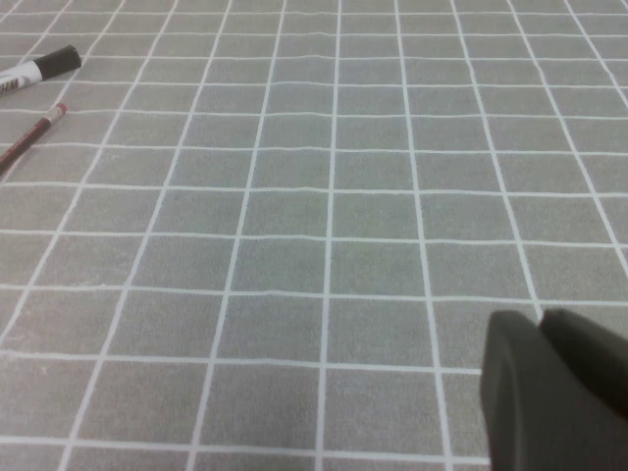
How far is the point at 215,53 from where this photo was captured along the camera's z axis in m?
0.461

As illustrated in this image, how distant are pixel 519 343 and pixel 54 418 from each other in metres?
0.208

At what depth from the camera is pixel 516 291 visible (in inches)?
11.09

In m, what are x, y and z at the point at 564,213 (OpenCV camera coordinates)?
(0.138, -0.015, 0.320)

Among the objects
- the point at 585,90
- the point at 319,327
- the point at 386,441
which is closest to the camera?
the point at 386,441

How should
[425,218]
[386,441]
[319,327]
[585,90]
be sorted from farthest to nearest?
[585,90], [425,218], [319,327], [386,441]

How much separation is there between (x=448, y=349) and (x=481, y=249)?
0.067 m

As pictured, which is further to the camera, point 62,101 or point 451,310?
point 62,101

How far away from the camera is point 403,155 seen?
0.361 m

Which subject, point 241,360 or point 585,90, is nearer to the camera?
point 241,360

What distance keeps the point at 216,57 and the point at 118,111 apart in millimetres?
95

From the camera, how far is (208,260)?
302 mm

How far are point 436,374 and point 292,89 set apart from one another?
0.244 metres

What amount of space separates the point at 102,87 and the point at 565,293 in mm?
334

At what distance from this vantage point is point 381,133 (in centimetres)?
37.8

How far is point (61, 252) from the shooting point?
1.013 feet

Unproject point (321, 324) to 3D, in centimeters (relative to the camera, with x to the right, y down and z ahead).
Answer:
(0.7, 3.8, 27.1)

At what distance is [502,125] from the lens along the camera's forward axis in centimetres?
38.0

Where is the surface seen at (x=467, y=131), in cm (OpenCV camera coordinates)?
(10.2, -7.0, 37.6)

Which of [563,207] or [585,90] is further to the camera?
[585,90]

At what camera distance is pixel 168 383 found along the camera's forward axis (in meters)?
0.252

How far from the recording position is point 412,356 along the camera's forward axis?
257 millimetres
